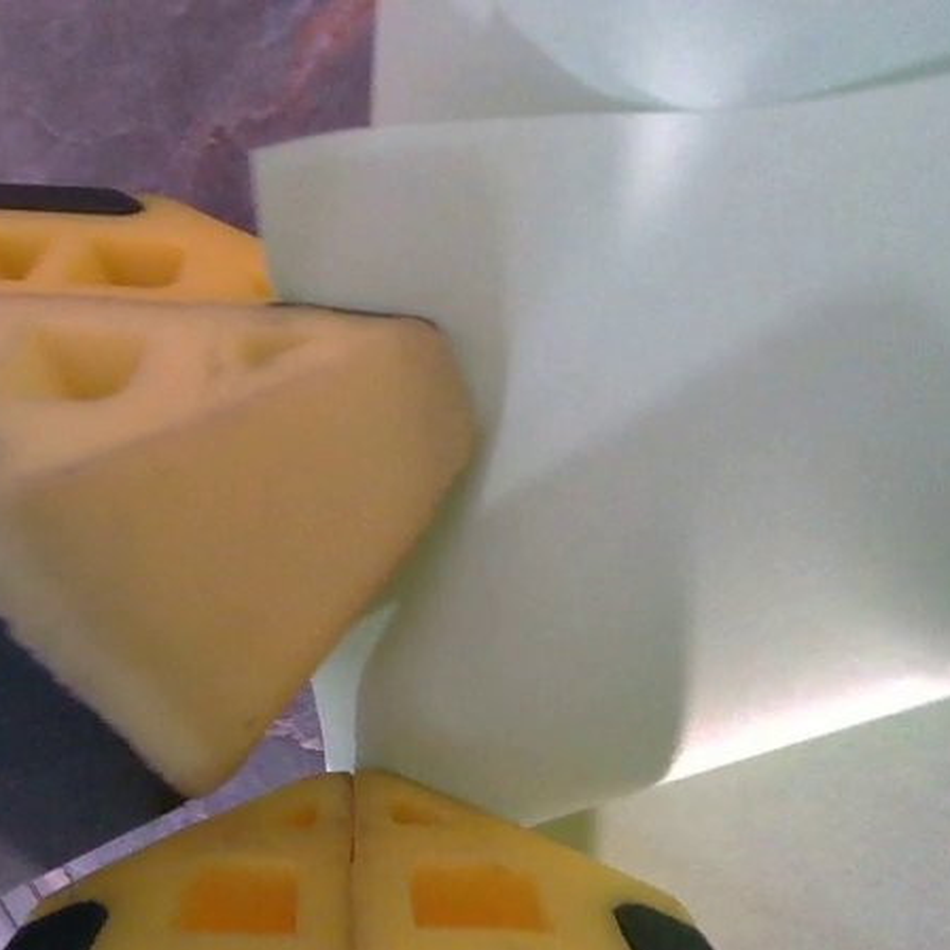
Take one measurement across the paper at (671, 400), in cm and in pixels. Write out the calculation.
Real size ≈ 5.0 cm
Opposite edges: (641, 112), (709, 766)
Size in the image = √((709 - 641)² + (766 - 112)²) = 658 px
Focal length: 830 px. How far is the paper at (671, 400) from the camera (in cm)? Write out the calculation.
Distance from the camera = focal length · real size / size in the image = 830 · 5.0 / 658 = 6.3 cm
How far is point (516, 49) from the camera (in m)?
0.069
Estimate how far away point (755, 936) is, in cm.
6.8
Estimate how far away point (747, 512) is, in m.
0.060
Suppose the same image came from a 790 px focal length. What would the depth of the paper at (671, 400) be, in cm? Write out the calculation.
Distance from the camera = focal length · real size / size in the image = 790 · 5.0 / 658 = 6.0 cm
